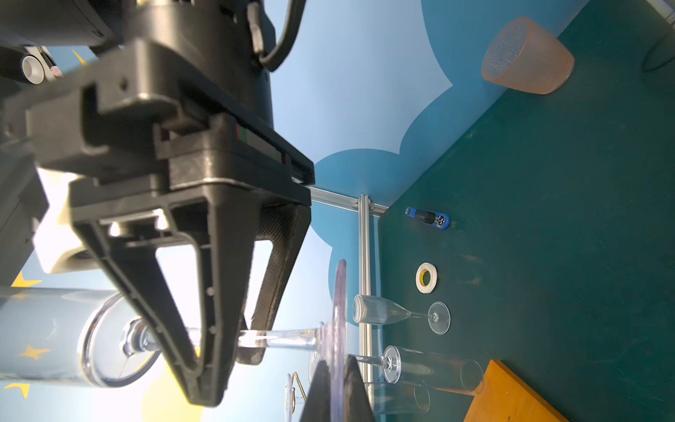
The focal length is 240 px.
From the point at (116,149), how far is the point at (98,201)? (Unit: cm) Return JSON. Answer: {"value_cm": 2.6}
What is the distance between the camera and the point at (209,182)? (Unit: cm) Return JSON. Answer: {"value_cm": 6.9}
I want to know how far the point at (358,408) is from the camera. (Unit: cm) Return JSON. Answer: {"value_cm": 7.2}
The point at (358,164) vs the point at (497,114): how much deeper into the scene is the first? (Unit: cm) Return JSON. Answer: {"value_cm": 26.1}
Depth check: is the point at (593,335) in front of the point at (98,201) from the camera's point of view? Return JSON. Answer: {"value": false}
I'd like the distance from the camera to the point at (116,149). (Unit: cm) Return JSON. Answer: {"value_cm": 6.5}
How far are the point at (358,408) and the point at (593,335) from each other? (Unit: cm) Return JSON. Answer: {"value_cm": 40.2}
